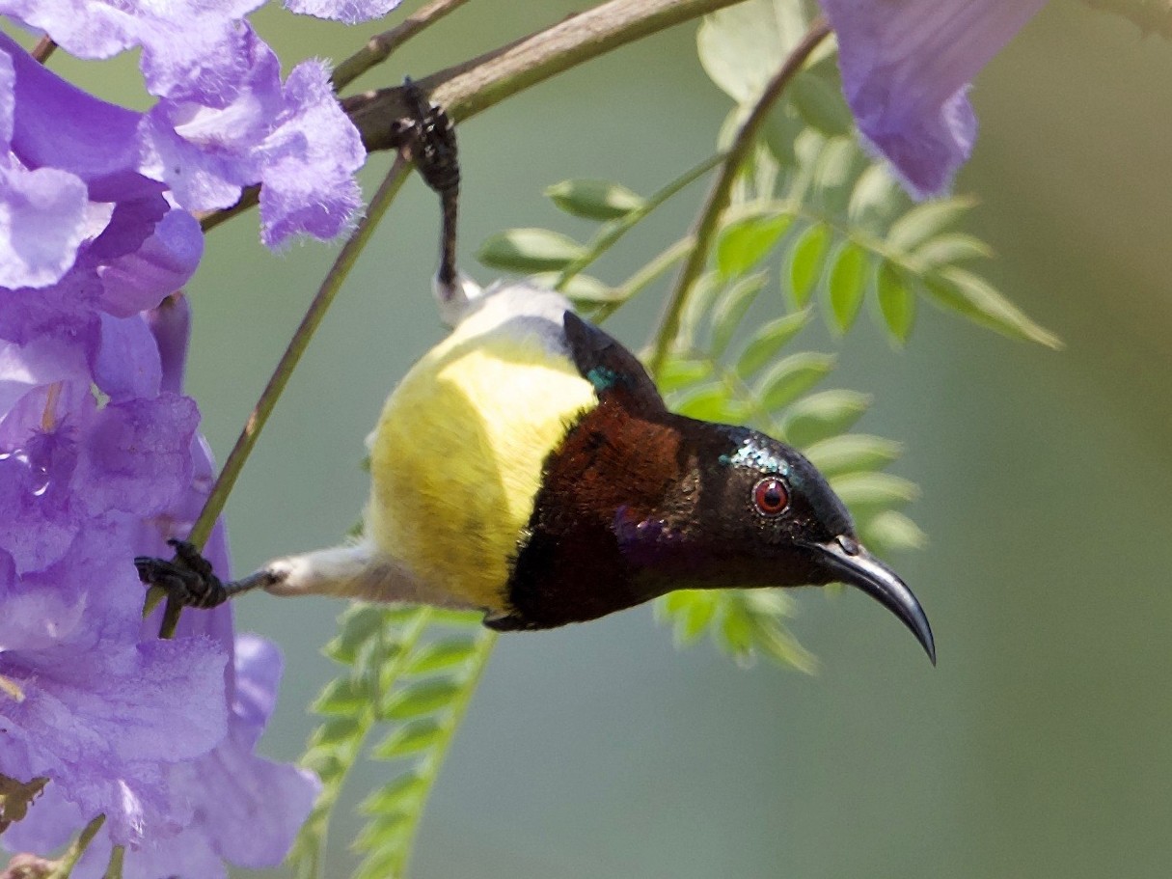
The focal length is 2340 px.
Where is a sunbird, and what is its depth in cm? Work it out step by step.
Location: (558, 480)
Opposite edges: (136, 562), (910, 590)
Span in the image = √((910 - 136)² + (590 - 562)²) = 775 px
Real span ≈ 8.3 cm
Depth = focal length × real span / span in the image = 2340 × 8.3 / 775 = 25.1 cm
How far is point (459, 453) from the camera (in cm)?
24.7
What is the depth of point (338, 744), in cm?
22.9
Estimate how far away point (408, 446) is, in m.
0.250
